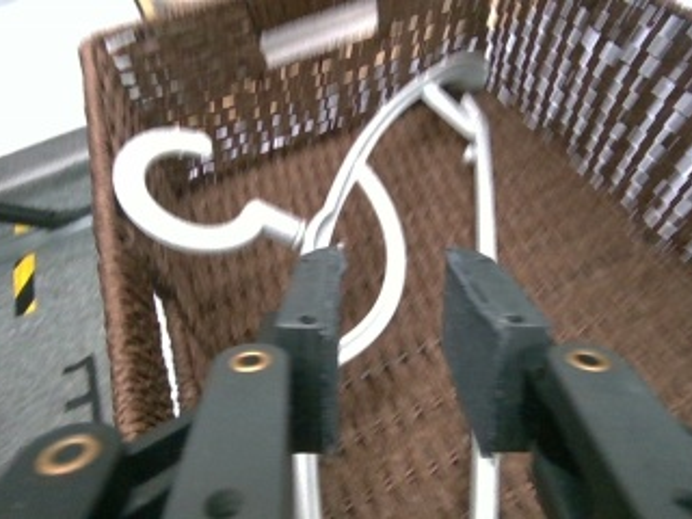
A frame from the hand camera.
The depth of the surface at (632, 85) is 0.238 metres.
From where the picture was taken, the surface at (470, 33) is about 0.331 metres away.
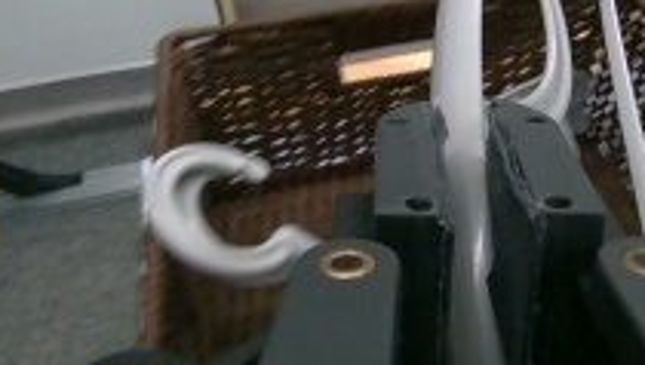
The depth of the surface at (425, 265) is 0.079 metres.
From where the picture was taken, the surface at (59, 237) is about 1.291 metres away.
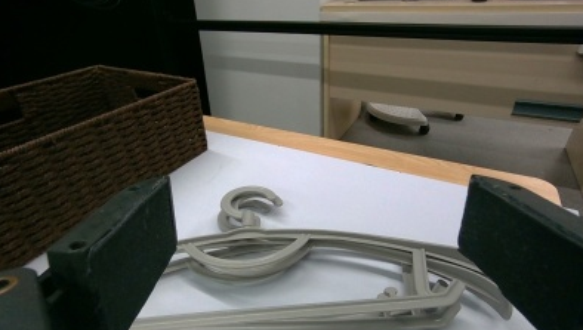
The depth of the surface at (565, 126) is 1.198 metres.
From where the picture was taken, the surface at (127, 302) is about 0.068 metres away.
